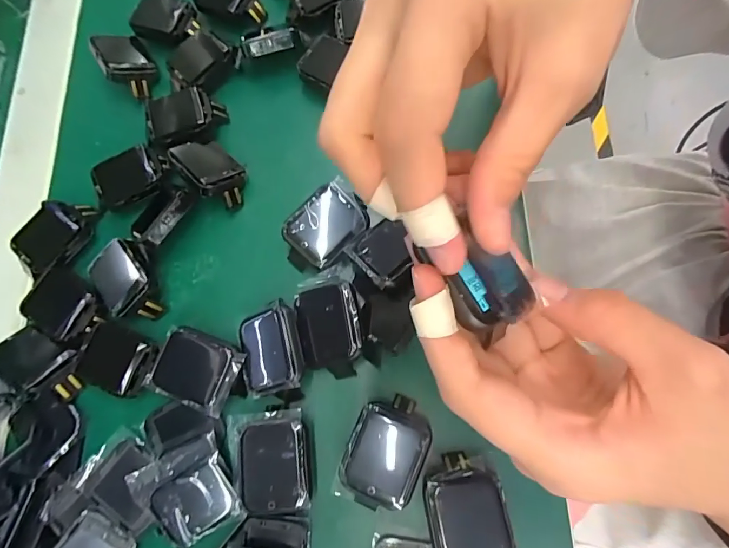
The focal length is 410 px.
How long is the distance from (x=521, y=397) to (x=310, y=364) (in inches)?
4.64

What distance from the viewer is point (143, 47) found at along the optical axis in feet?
0.937

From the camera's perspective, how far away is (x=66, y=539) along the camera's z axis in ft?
0.660

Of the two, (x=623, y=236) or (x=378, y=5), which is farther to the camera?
(x=623, y=236)

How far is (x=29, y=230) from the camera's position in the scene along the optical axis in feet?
0.801

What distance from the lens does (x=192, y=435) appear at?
0.705 ft

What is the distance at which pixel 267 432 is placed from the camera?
20.4 centimetres

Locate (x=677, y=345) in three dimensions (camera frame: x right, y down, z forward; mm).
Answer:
(95, 21, 124)

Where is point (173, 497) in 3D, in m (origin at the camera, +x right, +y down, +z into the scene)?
(-0.093, 0.109, 0.201)

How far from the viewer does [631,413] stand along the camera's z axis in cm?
12.7

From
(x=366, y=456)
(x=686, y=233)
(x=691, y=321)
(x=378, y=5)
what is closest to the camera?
(x=378, y=5)

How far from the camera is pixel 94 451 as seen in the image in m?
0.218

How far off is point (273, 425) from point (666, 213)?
0.343 meters

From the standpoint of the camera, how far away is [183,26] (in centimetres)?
27.7

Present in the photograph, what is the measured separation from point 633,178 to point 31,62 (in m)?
0.501

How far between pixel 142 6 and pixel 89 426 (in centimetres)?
27.2

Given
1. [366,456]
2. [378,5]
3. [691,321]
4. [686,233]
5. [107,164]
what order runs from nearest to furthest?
[378,5]
[366,456]
[107,164]
[691,321]
[686,233]

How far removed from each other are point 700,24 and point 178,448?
0.374m

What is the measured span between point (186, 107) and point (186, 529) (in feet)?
0.783

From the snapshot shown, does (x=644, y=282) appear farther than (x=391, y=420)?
Yes

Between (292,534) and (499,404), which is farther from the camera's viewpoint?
(292,534)

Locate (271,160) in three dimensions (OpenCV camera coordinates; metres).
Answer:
(-0.060, -0.073, 0.264)

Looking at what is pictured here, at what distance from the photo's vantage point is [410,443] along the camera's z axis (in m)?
0.196
